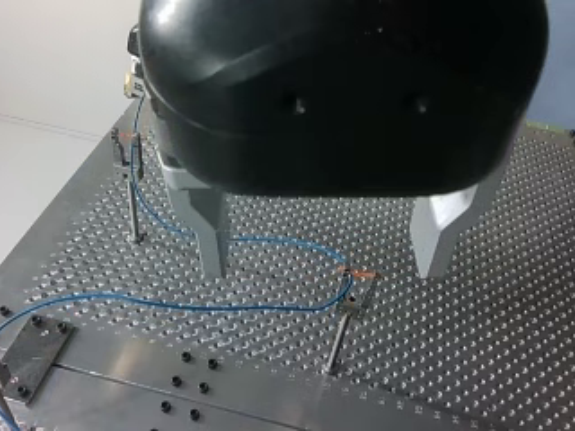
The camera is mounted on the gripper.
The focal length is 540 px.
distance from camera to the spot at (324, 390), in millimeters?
588 millimeters
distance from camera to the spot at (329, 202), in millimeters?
819 millimeters
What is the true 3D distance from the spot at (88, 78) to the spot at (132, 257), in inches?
51.2 inches
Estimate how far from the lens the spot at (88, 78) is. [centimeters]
180.1 centimeters
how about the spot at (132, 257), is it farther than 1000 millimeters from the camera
No
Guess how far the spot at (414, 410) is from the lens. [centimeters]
58.5 centimeters
